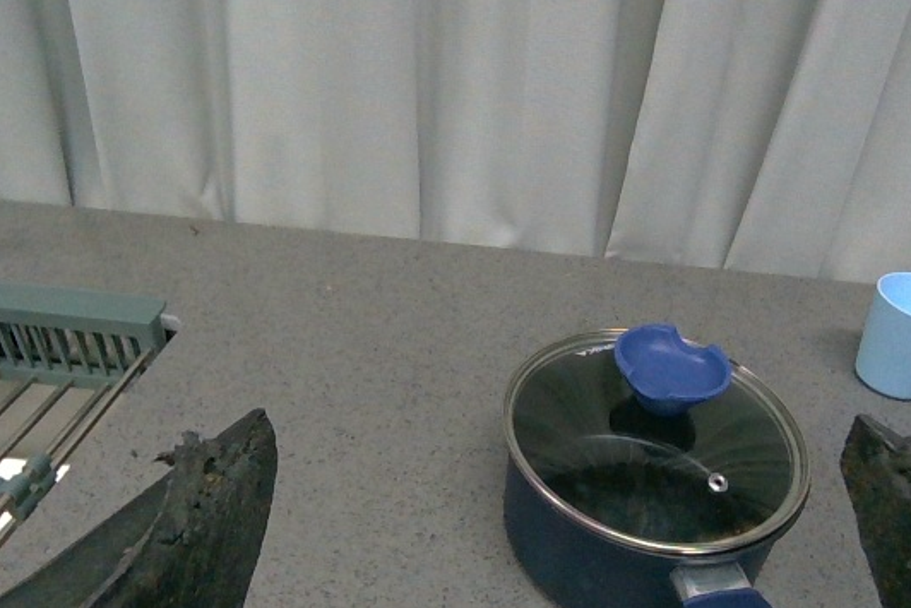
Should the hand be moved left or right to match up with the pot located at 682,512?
right

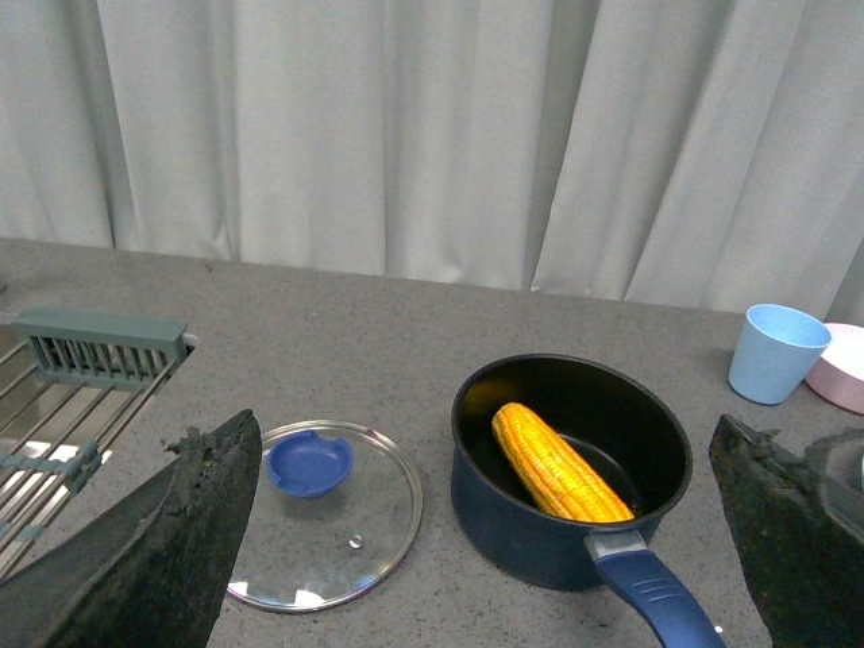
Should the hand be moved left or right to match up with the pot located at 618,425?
right

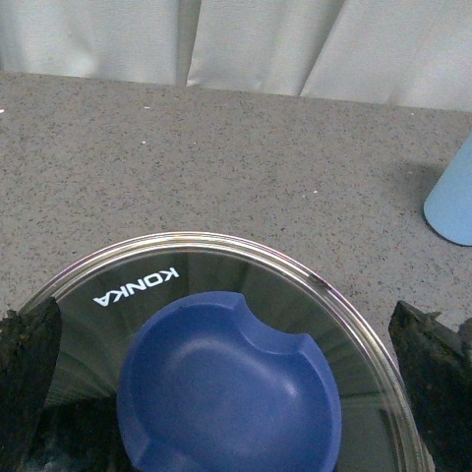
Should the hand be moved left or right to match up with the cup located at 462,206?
right

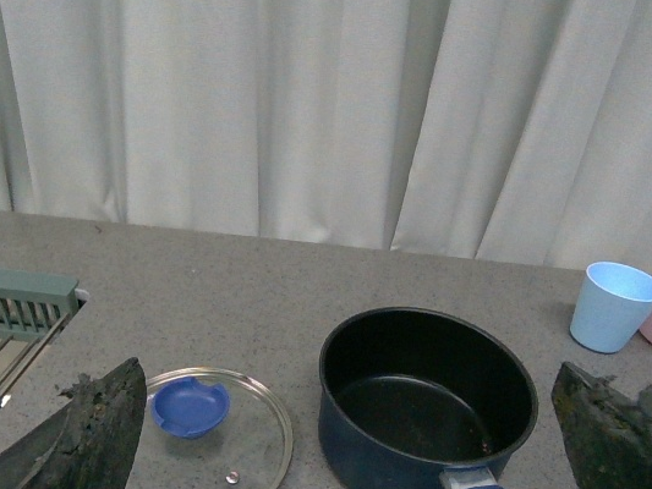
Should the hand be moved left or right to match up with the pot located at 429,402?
right

